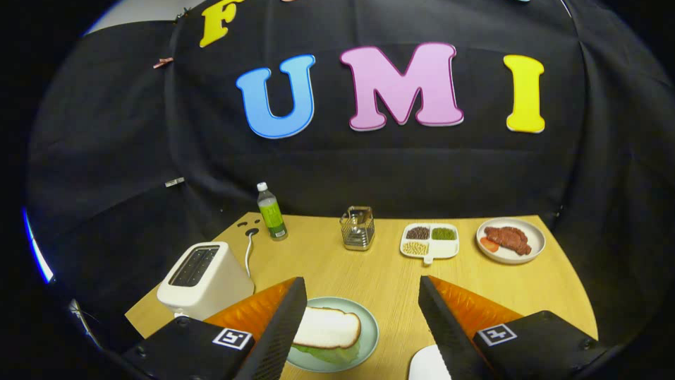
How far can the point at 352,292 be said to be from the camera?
0.46 meters

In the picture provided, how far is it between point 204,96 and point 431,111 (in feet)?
2.99

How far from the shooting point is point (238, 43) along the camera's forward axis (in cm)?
65.9

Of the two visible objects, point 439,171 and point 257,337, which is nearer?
point 257,337

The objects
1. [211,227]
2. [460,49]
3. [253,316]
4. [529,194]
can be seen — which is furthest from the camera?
[211,227]

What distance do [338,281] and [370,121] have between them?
1.682 feet

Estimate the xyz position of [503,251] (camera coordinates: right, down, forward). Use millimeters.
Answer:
(398, 172, 435)

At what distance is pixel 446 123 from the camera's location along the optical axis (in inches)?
23.17

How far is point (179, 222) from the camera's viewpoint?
3.174 ft

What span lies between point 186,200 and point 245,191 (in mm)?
392

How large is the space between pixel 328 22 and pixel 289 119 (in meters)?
0.41

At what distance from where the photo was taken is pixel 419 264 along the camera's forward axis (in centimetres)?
49.9

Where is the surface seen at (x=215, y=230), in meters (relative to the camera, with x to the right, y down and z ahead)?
(-0.652, 0.240, 1.088)

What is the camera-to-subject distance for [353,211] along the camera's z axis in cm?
65.3

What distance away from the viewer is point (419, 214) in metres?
0.75

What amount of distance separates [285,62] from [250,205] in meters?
0.69

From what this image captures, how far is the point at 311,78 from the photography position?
25.65 inches

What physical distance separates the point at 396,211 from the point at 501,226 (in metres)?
0.36

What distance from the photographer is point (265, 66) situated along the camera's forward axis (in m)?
0.68

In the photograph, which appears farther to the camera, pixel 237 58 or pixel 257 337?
pixel 237 58

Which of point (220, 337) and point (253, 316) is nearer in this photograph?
point (220, 337)

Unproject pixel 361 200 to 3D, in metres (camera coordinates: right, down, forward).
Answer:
(0.082, 0.040, 0.793)

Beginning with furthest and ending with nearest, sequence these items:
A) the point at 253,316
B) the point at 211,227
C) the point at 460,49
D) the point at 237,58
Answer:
the point at 211,227, the point at 237,58, the point at 460,49, the point at 253,316
